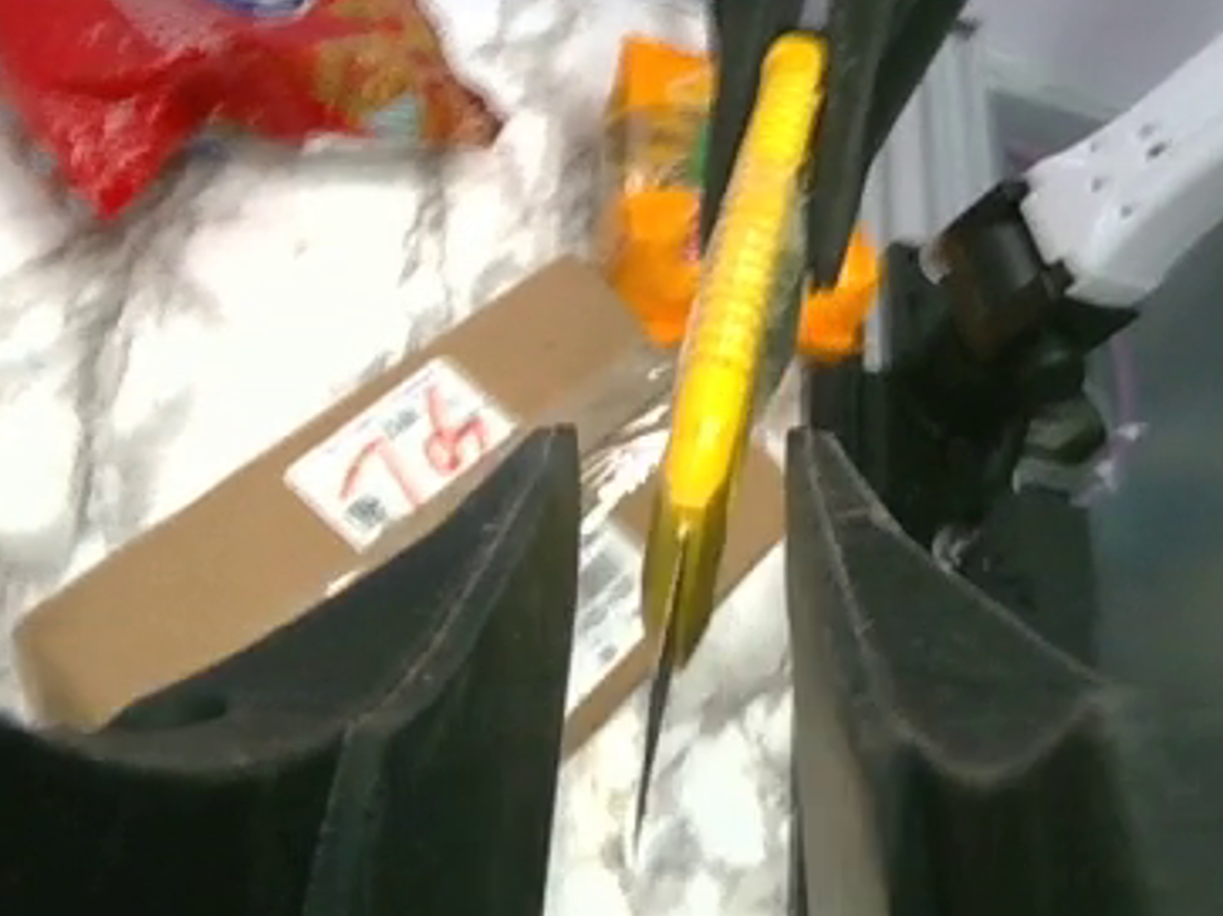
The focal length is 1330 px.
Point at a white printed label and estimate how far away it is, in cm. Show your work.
Position in the image: (413, 441)
Edge pixels: (322, 512), (481, 392)
Size in pixels = √((481 - 322)² + (512 - 392)²) = 199 px
Physical size ≈ 7.4 cm
Depth = focal length × physical size / size in pixels = 1330 × 7.4 / 199 = 49.5 cm
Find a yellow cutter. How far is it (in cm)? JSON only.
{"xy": [751, 248], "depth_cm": 17.0}
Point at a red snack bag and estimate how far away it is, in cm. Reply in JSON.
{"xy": [136, 11], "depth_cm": 57.4}
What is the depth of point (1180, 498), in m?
0.730
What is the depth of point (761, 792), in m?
0.555
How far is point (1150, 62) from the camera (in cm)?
90.8
